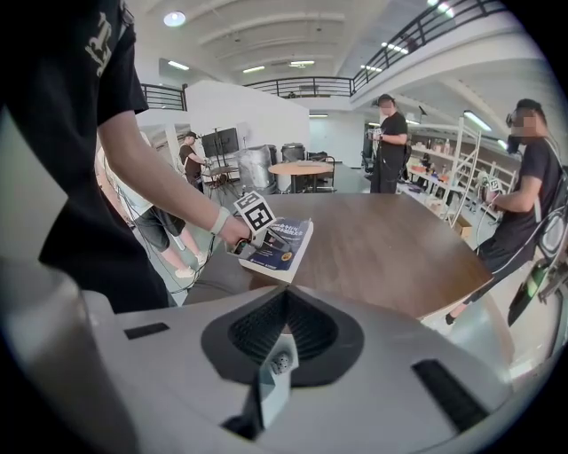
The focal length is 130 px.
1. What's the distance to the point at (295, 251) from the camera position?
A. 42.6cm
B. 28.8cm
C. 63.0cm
A. 42.6cm
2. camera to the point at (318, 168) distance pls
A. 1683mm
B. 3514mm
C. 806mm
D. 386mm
A. 1683mm
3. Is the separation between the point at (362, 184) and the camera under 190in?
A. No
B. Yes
B. Yes
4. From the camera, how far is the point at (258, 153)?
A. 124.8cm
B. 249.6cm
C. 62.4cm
B. 249.6cm
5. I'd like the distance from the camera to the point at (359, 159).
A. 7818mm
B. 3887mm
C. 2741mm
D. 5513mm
D. 5513mm
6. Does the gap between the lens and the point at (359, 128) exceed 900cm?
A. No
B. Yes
A. No
